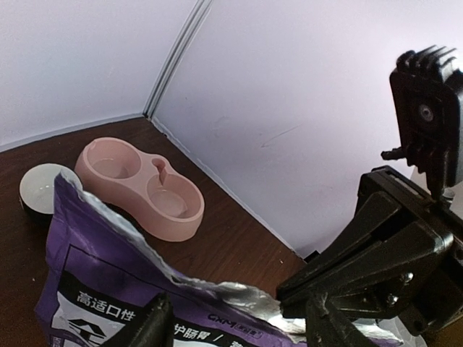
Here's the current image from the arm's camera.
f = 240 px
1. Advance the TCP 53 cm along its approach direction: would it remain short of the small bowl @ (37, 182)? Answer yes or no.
No.
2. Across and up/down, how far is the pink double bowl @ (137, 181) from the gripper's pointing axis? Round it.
Left: 20 cm, then down: 10 cm.
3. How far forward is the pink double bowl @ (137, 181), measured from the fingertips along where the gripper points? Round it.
Approx. 35 cm.
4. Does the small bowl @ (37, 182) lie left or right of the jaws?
Left.
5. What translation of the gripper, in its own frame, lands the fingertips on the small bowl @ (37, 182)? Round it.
Left: 35 cm, then down: 5 cm, then forward: 23 cm.
